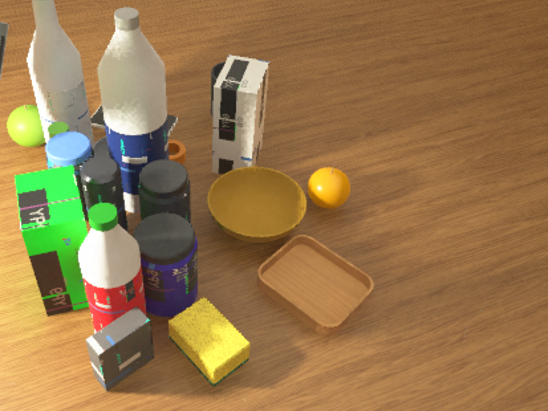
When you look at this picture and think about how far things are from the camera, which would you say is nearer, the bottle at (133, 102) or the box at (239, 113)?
The bottle.

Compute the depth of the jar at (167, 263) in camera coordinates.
About 71.3 cm.

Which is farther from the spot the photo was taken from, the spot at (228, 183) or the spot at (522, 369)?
The spot at (228, 183).

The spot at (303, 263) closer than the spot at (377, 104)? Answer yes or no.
Yes.

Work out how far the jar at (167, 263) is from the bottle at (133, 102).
About 21.7 cm.

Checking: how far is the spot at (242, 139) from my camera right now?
About 93.3 cm.

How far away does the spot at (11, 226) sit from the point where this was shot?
About 87.6 cm.

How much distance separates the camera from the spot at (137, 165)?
About 84.6 cm.

